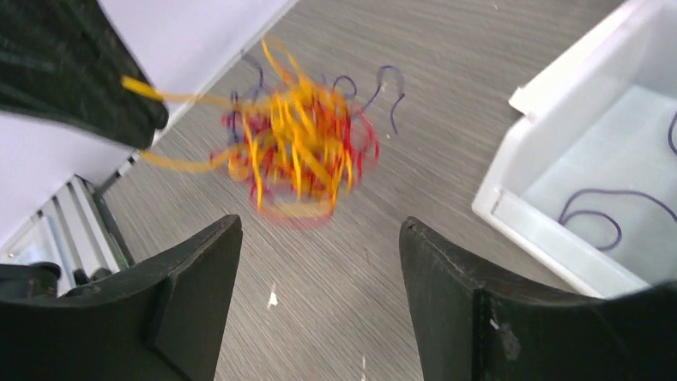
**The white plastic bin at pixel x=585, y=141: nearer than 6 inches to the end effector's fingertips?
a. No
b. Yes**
a

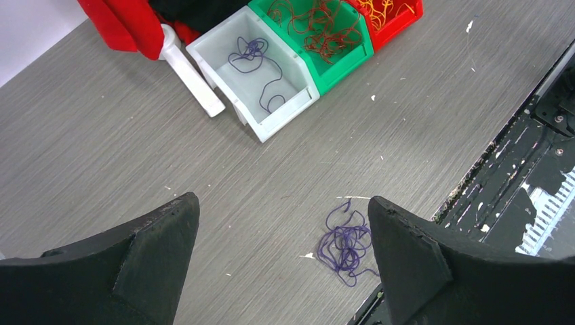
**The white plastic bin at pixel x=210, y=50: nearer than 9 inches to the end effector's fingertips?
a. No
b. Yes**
a

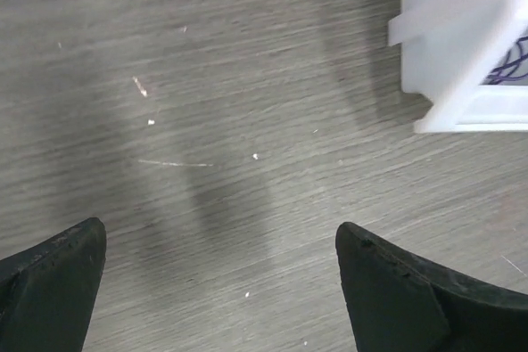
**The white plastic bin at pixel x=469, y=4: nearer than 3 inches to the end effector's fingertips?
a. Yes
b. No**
b

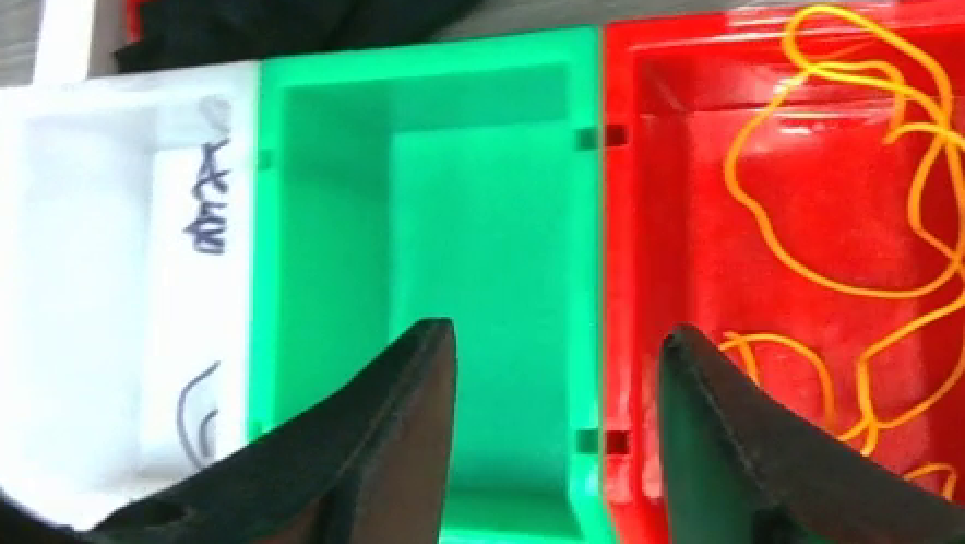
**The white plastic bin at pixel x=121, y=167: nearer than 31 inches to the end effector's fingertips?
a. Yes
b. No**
a

